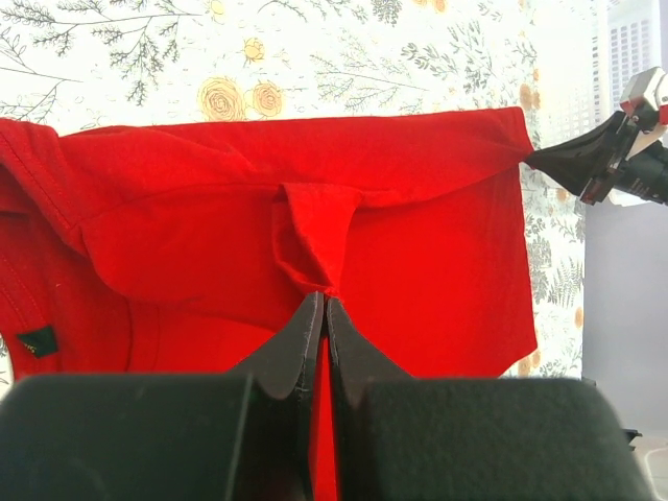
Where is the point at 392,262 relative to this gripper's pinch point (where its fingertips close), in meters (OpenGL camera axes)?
(0.071, 0.010, -0.274)

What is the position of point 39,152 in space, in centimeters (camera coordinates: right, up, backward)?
(-15.2, 5.4, -21.4)

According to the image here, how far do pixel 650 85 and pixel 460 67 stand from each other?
0.654 feet

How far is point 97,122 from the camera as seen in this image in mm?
254

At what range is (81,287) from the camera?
9.64 inches

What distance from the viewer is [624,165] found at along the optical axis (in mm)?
427

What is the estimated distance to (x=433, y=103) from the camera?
0.467m

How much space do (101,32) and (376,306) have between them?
311 millimetres

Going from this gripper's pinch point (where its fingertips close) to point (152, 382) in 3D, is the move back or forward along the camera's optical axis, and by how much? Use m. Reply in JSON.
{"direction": "back", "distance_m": 0.117}

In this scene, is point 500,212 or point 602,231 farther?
point 602,231

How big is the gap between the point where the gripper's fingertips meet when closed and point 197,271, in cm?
12.3

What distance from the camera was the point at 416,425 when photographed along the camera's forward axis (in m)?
0.030

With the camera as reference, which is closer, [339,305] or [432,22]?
[339,305]

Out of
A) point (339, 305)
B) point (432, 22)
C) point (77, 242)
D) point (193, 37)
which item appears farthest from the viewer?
point (432, 22)

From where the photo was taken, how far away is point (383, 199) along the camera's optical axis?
39.9cm

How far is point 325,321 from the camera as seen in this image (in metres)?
0.119

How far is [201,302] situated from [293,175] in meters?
0.141

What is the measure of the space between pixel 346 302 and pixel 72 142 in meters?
0.248

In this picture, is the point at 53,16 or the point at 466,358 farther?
the point at 466,358

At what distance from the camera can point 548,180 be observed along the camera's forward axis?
657 millimetres

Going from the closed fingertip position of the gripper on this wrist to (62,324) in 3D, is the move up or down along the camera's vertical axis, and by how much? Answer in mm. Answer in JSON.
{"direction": "down", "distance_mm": 23}

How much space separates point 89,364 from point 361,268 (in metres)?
0.238

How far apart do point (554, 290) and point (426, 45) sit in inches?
17.95

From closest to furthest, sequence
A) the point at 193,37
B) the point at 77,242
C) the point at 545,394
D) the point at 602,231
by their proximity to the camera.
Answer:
the point at 545,394 < the point at 77,242 < the point at 193,37 < the point at 602,231

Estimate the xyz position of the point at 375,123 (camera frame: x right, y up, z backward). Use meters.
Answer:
(0.048, 0.128, -0.399)

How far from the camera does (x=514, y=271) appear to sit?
580 mm

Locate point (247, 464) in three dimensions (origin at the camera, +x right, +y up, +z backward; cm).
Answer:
(-0.7, -1.8, -3.5)
